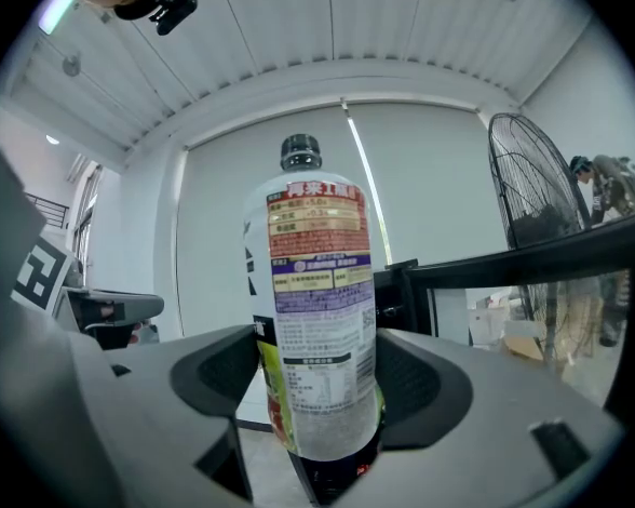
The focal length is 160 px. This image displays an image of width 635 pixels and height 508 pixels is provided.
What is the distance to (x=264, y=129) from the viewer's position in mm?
1294

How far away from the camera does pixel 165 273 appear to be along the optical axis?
3.754 feet

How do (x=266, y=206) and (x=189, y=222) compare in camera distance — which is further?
(x=189, y=222)

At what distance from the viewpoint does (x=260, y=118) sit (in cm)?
128.0

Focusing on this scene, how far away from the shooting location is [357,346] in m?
0.07

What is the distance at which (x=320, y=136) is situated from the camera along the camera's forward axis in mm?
1220

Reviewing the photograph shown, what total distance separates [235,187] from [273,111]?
86.6cm

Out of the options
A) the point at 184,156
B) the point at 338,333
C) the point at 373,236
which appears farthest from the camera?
the point at 184,156

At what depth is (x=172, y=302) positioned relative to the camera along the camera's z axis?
1165 millimetres

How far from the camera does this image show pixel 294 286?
0.07 m

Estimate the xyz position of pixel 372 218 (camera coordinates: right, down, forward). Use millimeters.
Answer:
(387, -247, 1109)

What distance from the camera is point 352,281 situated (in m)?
0.07

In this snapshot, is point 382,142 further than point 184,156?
No

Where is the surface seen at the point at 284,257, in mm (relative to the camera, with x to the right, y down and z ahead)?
(-14, 2, 67)

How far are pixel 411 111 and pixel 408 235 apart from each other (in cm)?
130.0

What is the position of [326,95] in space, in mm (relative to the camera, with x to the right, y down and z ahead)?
(94, -1497, 1169)

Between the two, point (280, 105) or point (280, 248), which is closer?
point (280, 248)

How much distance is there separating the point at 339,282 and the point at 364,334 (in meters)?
0.03

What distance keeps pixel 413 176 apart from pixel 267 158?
1.22 meters

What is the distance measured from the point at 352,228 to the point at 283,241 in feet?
0.10

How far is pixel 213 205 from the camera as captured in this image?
126.0 centimetres

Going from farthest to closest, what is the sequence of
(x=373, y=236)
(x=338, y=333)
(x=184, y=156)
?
(x=184, y=156) > (x=373, y=236) > (x=338, y=333)

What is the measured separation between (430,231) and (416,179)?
1.388ft
